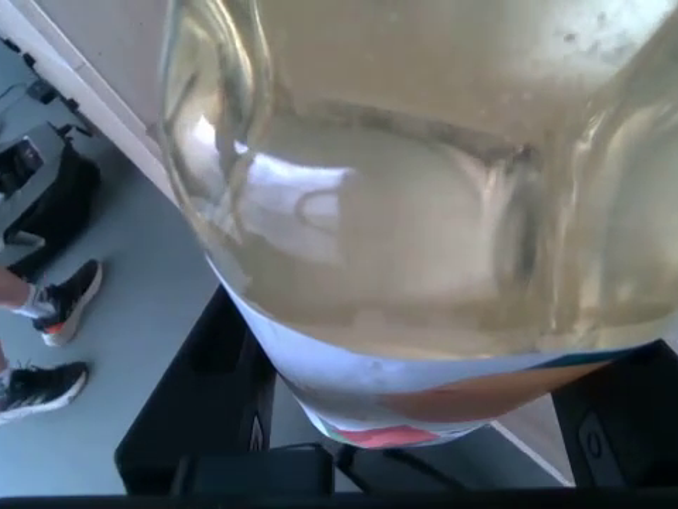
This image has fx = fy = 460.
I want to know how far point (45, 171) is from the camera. About 168.8 cm
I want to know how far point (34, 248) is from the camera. About 164.6 cm
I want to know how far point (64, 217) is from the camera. About 169.0 cm
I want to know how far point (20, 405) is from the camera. About 137.0 cm
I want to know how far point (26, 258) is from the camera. About 164.1 cm
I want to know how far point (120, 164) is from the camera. About 193.2 cm
